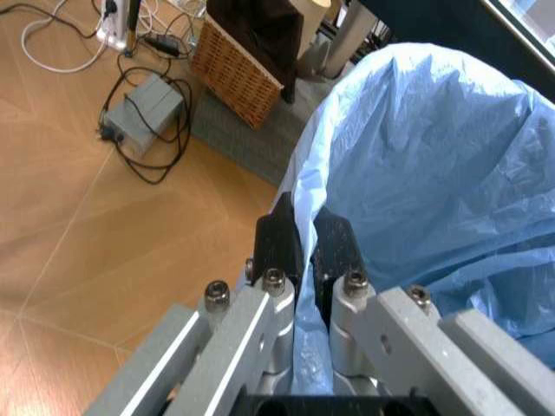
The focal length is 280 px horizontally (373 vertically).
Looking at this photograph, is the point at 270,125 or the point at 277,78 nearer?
the point at 277,78

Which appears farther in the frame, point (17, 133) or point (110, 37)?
point (110, 37)

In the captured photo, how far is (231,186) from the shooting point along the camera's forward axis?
1033 millimetres

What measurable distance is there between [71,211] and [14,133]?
230mm

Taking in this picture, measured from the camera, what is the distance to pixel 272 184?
1.126 meters

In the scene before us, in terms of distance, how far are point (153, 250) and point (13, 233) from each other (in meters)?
0.310

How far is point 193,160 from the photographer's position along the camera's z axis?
1.000 metres

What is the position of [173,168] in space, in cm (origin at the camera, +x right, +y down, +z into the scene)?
(-34.2, -10.4, 94.6)

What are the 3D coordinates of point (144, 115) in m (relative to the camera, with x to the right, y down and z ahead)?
(-0.428, -0.230, 0.912)

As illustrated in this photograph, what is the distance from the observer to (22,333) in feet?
1.937

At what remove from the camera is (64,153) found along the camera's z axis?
0.796 meters

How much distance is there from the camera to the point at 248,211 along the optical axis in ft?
3.346

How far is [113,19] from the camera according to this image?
990 millimetres

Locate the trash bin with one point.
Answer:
(433, 174)

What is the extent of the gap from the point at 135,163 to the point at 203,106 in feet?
0.880

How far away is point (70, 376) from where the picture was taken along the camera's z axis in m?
0.598

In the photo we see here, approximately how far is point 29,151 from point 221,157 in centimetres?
56.0

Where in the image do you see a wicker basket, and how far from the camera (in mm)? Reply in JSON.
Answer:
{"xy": [238, 73], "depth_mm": 940}

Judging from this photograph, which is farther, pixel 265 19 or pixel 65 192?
pixel 265 19
